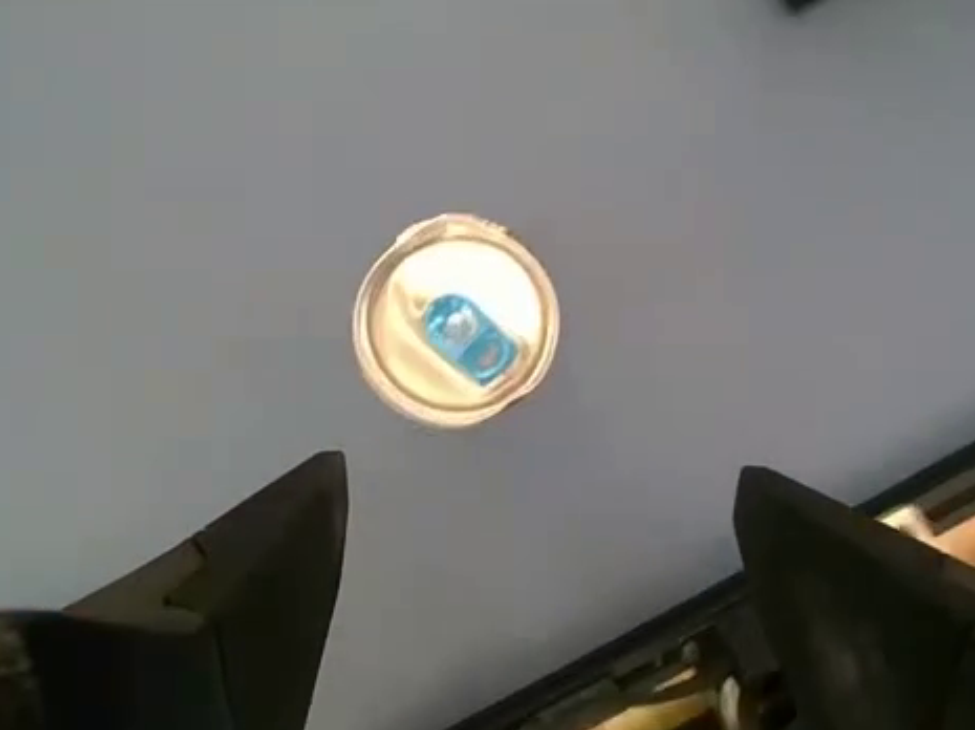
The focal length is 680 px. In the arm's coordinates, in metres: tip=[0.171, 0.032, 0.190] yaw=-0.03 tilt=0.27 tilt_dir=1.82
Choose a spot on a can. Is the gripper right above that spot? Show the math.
Can: at (453, 305)
Going straight down, the gripper lands at: (546, 378)
Offset right in the picture ~ -0.024 m
Offset up in the picture ~ 0.031 m
Picture right, in the arm's axes = (cos(yaw), sin(yaw)) = (cos(-0.03), sin(-0.03)) = (1.000, -0.030)
Picture up, in the arm's axes = (-sin(yaw), cos(yaw)) = (0.030, 1.000)
Move = offset right * picture right + offset up * picture up = -0.024 * (1.000, -0.030) + 0.031 * (0.030, 1.000) = (-0.023, 0.032) m
New position = tip + move = (0.171, 0.032) + (-0.023, 0.032) = (0.148, 0.064) m
Length of the move = sqrt((-0.023)**2 + 0.032**2) = 0.039 m
Lined up (within 0.02 m)? 0.039 >= 0.02, so no
